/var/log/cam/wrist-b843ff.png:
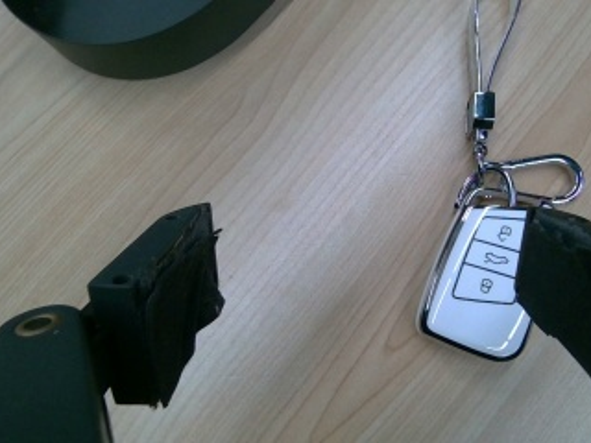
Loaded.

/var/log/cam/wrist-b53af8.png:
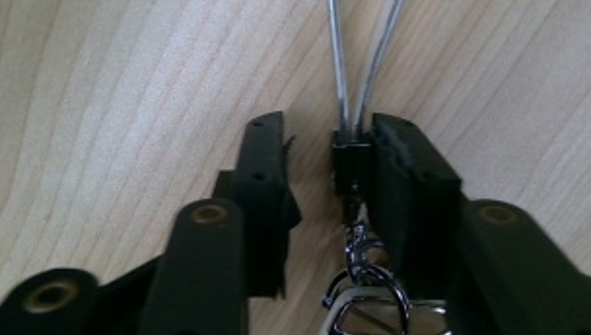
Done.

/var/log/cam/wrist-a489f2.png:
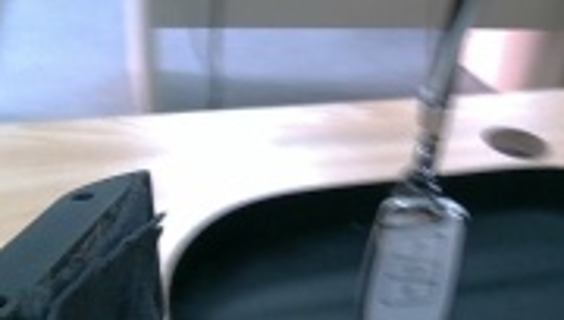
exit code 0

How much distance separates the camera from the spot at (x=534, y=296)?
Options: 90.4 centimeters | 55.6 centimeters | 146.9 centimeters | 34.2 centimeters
34.2 centimeters

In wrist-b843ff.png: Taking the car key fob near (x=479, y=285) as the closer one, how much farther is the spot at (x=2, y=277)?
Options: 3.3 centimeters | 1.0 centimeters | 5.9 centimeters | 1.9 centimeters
5.9 centimeters

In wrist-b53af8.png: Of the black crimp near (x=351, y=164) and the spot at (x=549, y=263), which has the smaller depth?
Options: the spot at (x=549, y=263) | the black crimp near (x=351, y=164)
the spot at (x=549, y=263)

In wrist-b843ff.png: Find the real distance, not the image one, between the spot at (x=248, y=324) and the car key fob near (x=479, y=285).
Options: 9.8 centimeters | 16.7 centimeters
9.8 centimeters

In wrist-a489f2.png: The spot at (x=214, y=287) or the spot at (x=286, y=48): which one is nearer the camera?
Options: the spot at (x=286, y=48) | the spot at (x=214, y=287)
the spot at (x=214, y=287)

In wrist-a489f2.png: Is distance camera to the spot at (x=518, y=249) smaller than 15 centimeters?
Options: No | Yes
No

